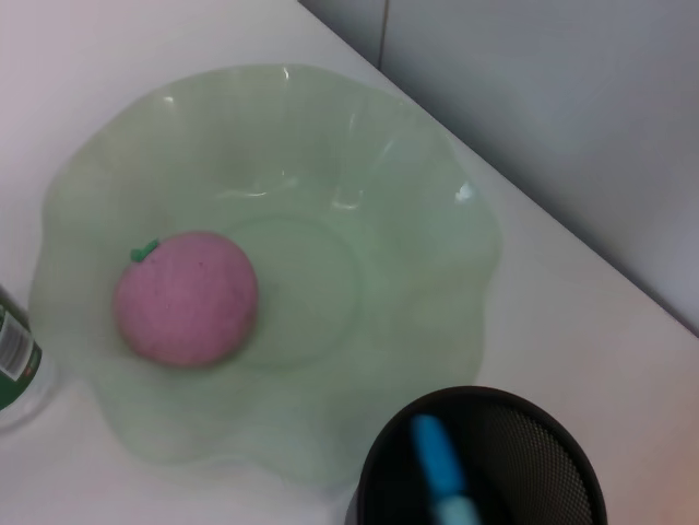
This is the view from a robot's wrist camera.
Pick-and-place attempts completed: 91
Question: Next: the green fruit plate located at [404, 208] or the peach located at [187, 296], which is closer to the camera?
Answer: The peach.

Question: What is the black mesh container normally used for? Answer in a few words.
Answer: Holding pens and pencils

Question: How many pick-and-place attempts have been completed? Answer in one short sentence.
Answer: 91 pick-and-place attempts have been completed.

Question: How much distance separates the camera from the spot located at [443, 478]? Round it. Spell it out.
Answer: Twenty-three centimetres.

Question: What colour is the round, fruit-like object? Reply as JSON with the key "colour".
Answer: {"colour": "pink"}

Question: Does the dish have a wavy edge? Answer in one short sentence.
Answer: Yes, the dish has a wavy edge.

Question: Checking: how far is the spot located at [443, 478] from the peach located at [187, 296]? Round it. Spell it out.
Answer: Fourteen centimetres.

